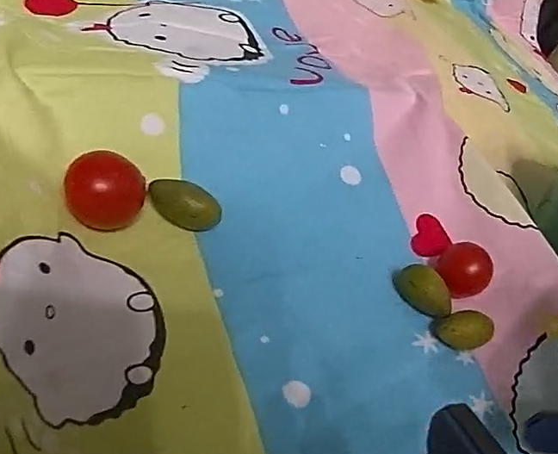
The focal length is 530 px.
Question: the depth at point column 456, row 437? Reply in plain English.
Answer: The camera is 9.8 centimetres from point column 456, row 437.

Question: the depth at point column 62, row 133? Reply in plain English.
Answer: The camera is 21.3 centimetres from point column 62, row 133.

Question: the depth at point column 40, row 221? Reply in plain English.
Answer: The camera is 18.0 centimetres from point column 40, row 221.

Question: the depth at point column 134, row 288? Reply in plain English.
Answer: The camera is 19.4 centimetres from point column 134, row 288.

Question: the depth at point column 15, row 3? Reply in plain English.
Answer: The camera is 26.6 centimetres from point column 15, row 3.

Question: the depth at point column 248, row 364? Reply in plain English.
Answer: The camera is 19.1 centimetres from point column 248, row 364.

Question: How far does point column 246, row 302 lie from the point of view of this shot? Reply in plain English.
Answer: 21.1 centimetres or so.

